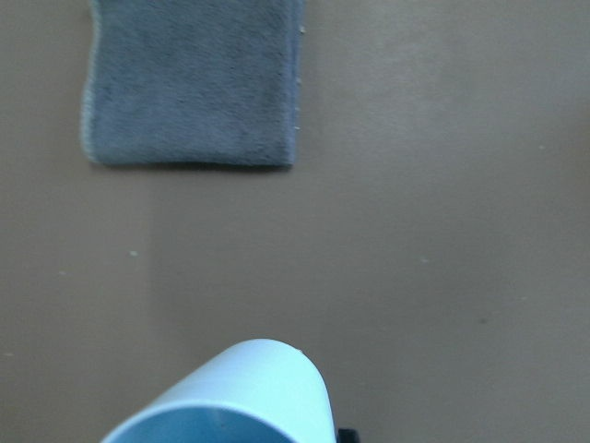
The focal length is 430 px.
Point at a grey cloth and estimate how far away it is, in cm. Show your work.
Pixel: (191, 82)
Endpoints: (87, 81), (297, 82)
Size in the image = √((297 − 87)² + (82 − 81)²) = 210 px
Actual size ≈ 12.6 cm
Depth = focal length × actual size / size in the image = 430 × 12.6 / 210 = 25.8 cm
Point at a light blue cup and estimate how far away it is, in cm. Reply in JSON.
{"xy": [249, 383], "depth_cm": 14.6}
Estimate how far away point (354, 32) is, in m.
0.259
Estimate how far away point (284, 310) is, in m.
0.239
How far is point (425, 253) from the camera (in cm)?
23.7
